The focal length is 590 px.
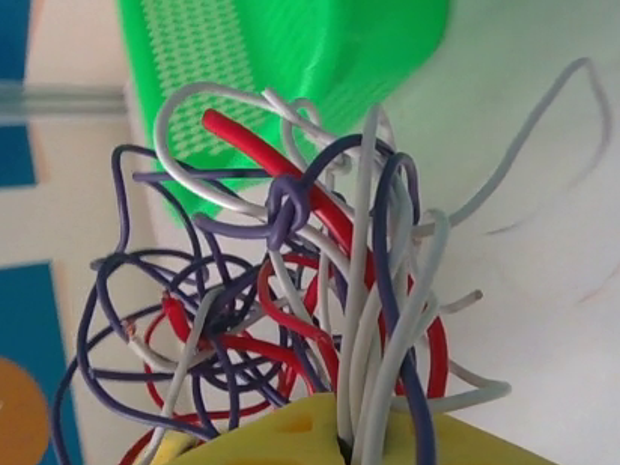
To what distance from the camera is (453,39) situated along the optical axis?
0.961 ft

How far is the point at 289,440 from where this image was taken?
77mm

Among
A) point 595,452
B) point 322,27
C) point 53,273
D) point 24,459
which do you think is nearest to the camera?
point 322,27

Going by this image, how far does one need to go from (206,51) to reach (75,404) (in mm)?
520

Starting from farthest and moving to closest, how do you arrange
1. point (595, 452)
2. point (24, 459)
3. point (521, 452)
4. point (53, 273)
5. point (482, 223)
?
point (53, 273)
point (24, 459)
point (482, 223)
point (595, 452)
point (521, 452)

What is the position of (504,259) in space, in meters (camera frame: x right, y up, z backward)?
(0.095, -0.013, -0.283)

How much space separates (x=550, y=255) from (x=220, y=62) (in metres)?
0.302

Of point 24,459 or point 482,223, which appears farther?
point 24,459

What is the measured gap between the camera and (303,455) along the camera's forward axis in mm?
73

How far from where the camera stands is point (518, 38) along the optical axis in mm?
257

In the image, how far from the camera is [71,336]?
0.797 metres

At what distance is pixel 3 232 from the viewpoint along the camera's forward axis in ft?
2.643

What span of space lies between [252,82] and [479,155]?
9.06 inches

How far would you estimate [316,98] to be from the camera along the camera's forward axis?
244 millimetres

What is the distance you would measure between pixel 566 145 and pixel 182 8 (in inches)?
13.10

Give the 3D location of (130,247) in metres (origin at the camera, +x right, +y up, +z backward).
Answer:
(-0.263, -0.021, -0.894)

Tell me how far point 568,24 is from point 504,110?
48 millimetres

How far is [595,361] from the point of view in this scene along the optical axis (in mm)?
245

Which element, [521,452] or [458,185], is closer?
[521,452]

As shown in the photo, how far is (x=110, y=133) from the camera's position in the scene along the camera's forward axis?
91.6cm

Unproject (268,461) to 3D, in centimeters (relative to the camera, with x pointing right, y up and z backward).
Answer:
(-0.5, -2.8, -7.3)

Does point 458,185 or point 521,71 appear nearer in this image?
point 521,71

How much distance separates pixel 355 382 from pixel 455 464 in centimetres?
1.6
